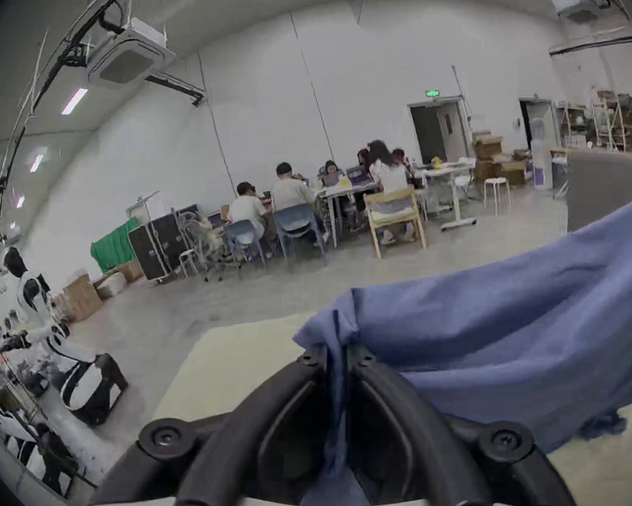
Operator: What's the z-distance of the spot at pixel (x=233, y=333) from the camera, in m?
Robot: 1.095
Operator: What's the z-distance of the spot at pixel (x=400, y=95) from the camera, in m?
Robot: 4.474
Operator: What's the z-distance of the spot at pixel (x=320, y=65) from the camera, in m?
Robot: 4.360
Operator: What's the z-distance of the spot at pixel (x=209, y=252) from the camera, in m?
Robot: 3.353
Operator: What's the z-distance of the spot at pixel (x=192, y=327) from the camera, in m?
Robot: 2.282
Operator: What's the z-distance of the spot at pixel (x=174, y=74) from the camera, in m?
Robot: 4.498
